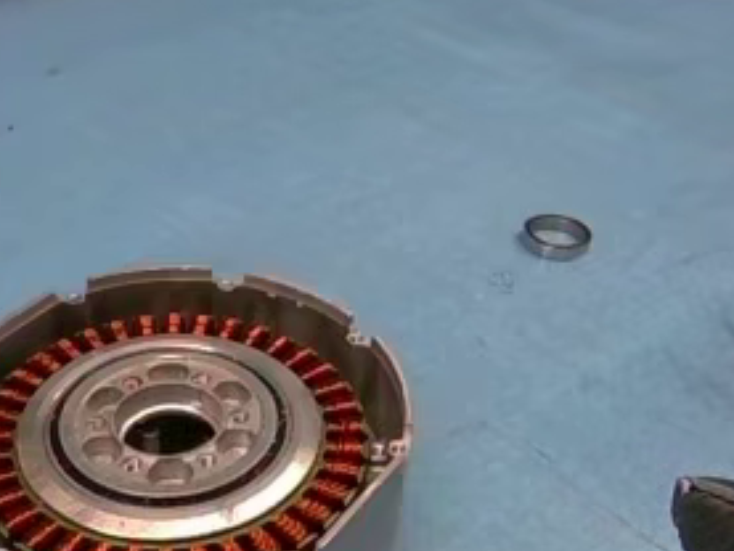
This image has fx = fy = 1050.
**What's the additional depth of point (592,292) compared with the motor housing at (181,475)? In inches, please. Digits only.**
4.7

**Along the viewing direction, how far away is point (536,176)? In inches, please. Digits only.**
14.7

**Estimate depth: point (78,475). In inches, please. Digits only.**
7.4

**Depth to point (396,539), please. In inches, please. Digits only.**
8.6

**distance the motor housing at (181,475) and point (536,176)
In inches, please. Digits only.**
8.4

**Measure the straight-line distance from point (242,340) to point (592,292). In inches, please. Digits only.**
4.9

